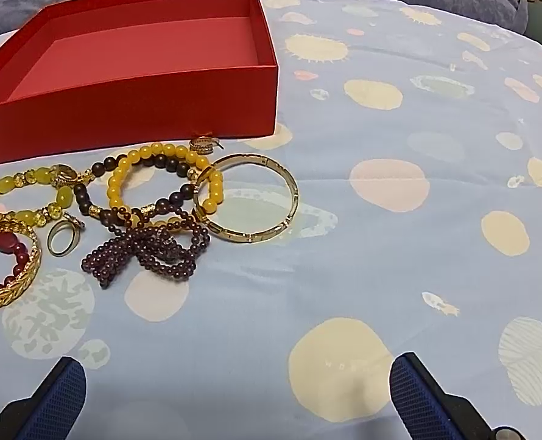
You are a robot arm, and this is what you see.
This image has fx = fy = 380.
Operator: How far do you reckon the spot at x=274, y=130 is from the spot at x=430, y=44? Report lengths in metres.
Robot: 0.277 m
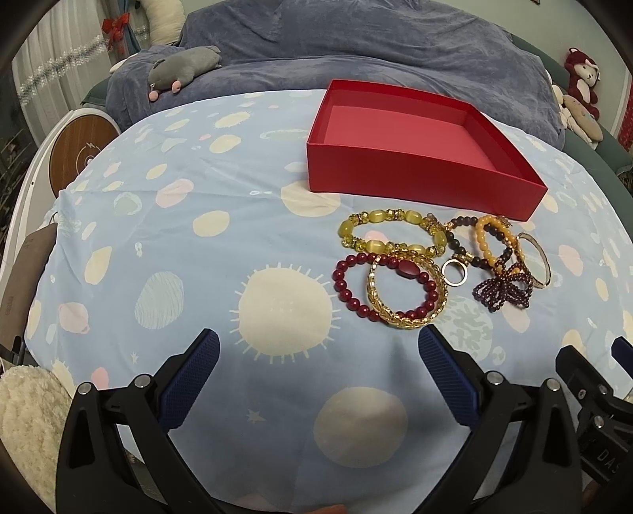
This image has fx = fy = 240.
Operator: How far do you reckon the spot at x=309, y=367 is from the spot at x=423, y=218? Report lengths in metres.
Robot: 0.145 m
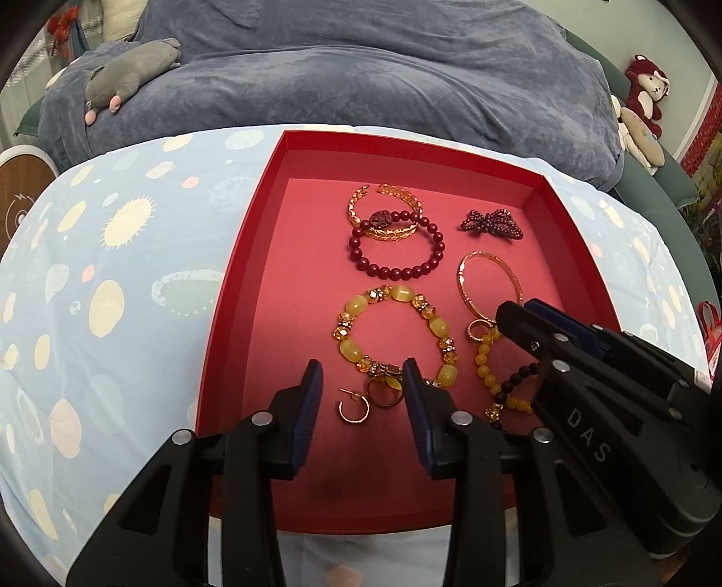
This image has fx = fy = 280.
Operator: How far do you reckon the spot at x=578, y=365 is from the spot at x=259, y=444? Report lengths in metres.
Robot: 0.111 m
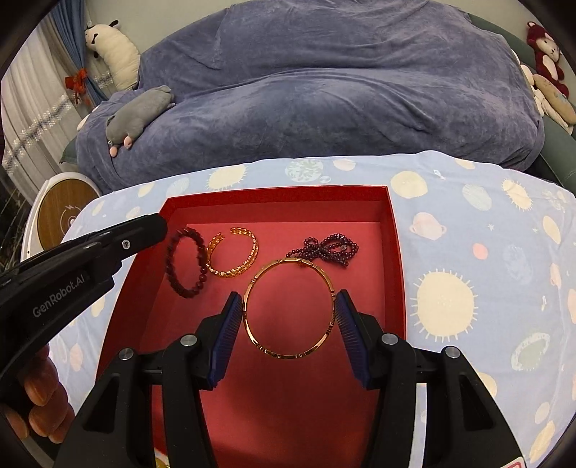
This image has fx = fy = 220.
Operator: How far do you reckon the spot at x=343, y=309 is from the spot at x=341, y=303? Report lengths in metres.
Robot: 0.006 m
